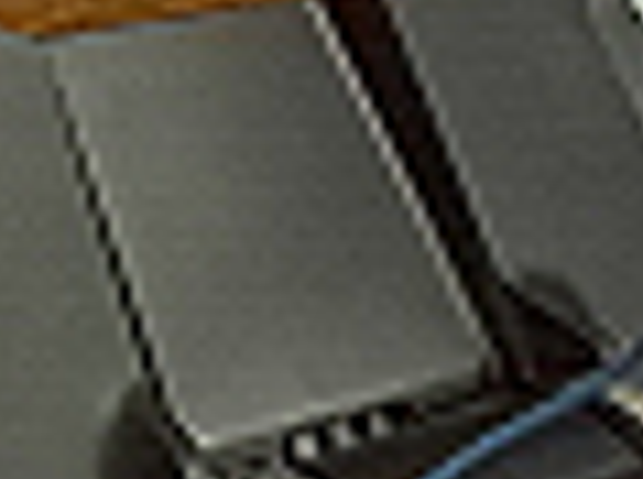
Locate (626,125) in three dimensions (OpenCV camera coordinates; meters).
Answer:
(0.164, -0.062, 0.590)

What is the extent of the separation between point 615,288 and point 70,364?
29.0cm

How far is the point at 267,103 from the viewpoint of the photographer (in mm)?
548

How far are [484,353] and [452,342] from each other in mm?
18

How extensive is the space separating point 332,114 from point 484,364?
0.518 feet

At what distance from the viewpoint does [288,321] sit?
49.4 cm

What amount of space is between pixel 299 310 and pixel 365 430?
0.066 m

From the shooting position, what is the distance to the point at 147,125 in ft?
1.691

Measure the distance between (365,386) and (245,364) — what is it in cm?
6.1

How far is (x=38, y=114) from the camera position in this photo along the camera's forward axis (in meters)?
0.453

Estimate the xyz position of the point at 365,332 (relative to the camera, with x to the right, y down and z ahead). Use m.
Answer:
(0.020, 0.047, 0.507)

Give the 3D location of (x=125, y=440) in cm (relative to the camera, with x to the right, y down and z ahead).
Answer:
(-8.3, 8.6, 41.1)

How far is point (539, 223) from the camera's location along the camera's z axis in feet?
1.781

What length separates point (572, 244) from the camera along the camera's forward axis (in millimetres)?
546

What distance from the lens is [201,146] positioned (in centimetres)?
52.2

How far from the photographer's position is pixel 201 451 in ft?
1.463

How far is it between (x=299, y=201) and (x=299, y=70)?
83 millimetres

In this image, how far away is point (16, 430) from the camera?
398 millimetres
